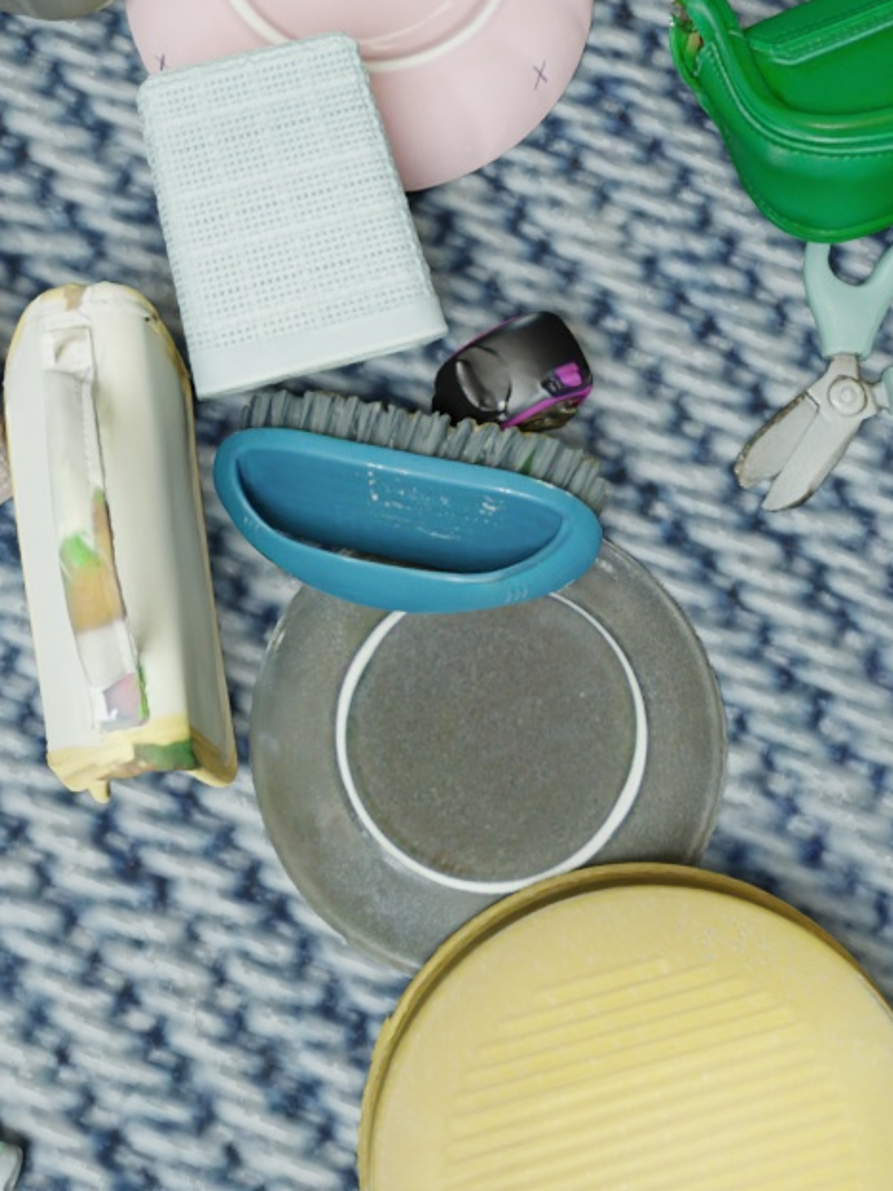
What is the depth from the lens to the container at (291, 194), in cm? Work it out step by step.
Edges: (246, 53), (323, 371)
Actual size across the line of sight ≈ 11.8 cm
Size in the image = √((323 - 246)² + (371 - 53)²) = 327 px
Focal length ≈ 1750 px
Distance from the camera = focal length × actual size / size in the image = 1750 × 11.8 / 327 = 63.1 cm
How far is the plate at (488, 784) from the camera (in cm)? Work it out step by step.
Edges: (249, 757), (724, 757)
Actual size across the line of sight ≈ 17.4 cm
Size in the image = 724 - 249 = 475 px
Distance from the camera = focal length × actual size / size in the image = 1750 × 17.4 / 475 = 64.1 cm
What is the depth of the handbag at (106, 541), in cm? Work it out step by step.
Edges: (83, 286), (142, 774)
Actual size across the line of sight ≈ 16.0 cm
Size in the image = √((142 - 83)² + (774 - 286)²) = 492 px
Distance from the camera = focal length × actual size / size in the image = 1750 × 16.0 / 492 = 56.9 cm
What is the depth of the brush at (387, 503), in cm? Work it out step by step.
Edges: (214, 463), (604, 543)
Actual size across the line of sight ≈ 14.2 cm
Size in the image = √((604 - 214)² + (543 - 463)²) = 398 px
Distance from the camera = focal length × actual size / size in the image = 1750 × 14.2 / 398 = 62.4 cm
